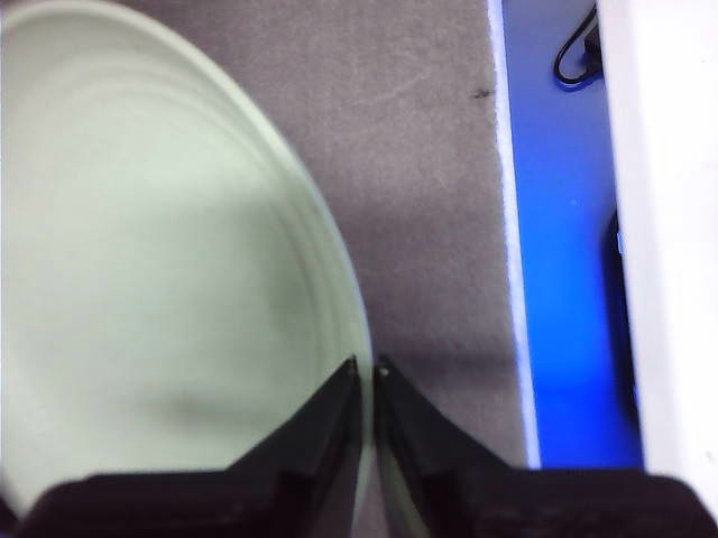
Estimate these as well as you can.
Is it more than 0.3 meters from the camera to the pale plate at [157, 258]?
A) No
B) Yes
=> A) No
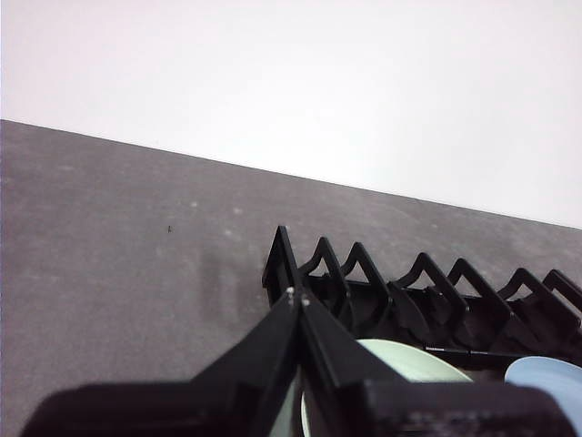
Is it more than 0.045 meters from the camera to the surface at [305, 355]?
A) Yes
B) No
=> A) Yes
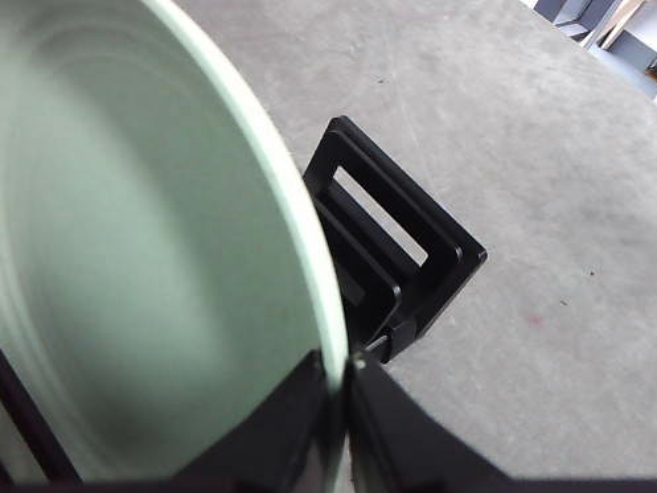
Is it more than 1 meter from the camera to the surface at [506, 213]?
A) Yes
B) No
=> B) No
